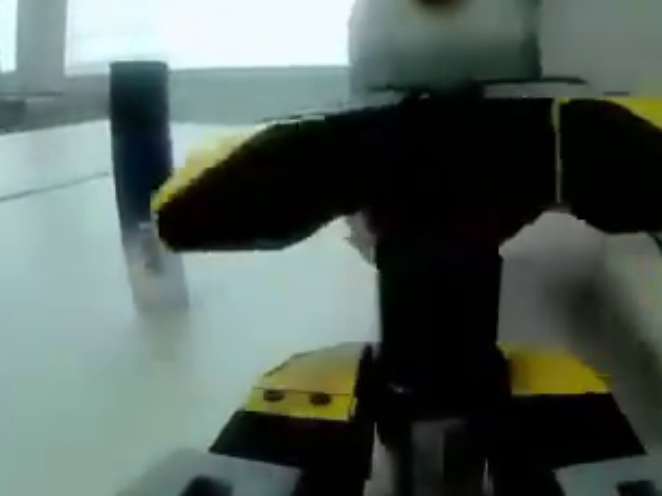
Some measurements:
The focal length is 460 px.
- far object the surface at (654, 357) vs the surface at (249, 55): the surface at (249, 55)
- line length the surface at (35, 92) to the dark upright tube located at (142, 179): 243.2 cm
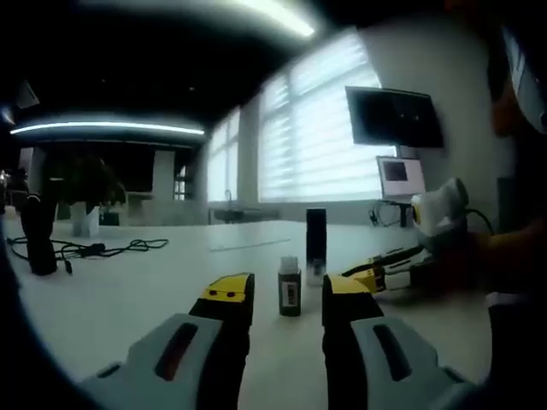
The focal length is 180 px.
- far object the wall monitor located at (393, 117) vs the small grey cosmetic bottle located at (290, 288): the wall monitor
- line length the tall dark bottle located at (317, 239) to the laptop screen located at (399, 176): 92.2 cm
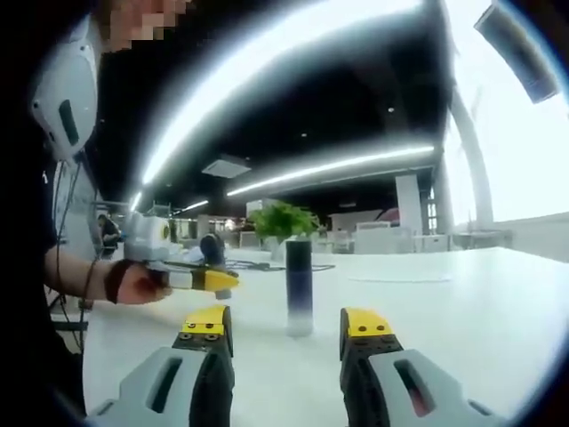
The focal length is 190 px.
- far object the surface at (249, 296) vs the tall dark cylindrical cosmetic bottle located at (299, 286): the surface at (249, 296)
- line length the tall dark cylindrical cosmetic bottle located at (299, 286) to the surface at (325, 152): 364.7 cm
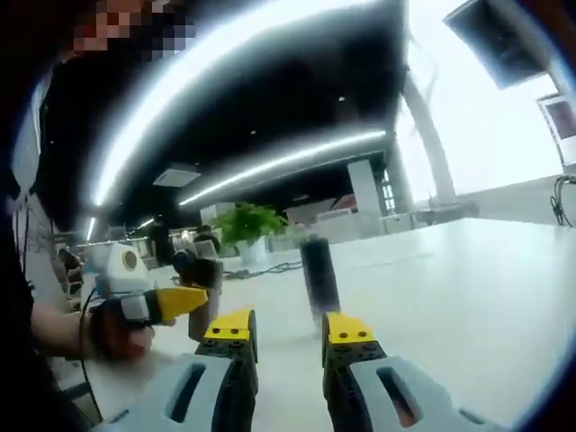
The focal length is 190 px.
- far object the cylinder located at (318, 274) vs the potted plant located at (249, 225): the potted plant
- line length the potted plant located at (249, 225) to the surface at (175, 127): 236.8 cm
